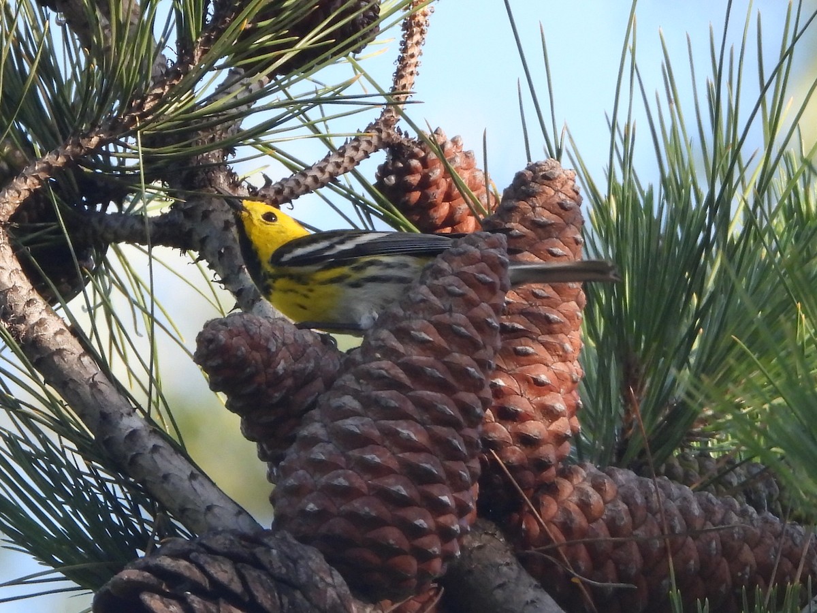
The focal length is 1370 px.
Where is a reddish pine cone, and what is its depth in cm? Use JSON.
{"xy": [401, 432], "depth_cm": 41.5}
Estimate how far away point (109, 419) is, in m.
0.427
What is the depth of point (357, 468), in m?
0.410
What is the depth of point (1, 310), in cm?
43.2
